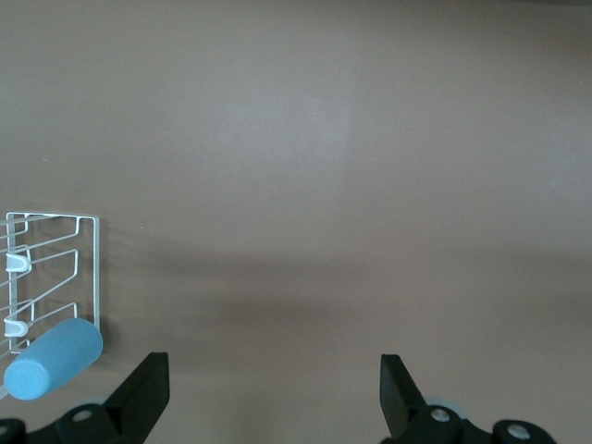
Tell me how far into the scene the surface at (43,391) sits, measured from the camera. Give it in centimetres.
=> 44.0 cm
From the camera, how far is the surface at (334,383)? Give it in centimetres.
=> 62.5 cm
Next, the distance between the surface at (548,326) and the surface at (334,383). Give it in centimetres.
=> 39.8 cm
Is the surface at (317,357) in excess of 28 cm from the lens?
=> yes
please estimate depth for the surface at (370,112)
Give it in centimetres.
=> 56.8 cm
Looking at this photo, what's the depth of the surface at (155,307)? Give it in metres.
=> 0.588 m
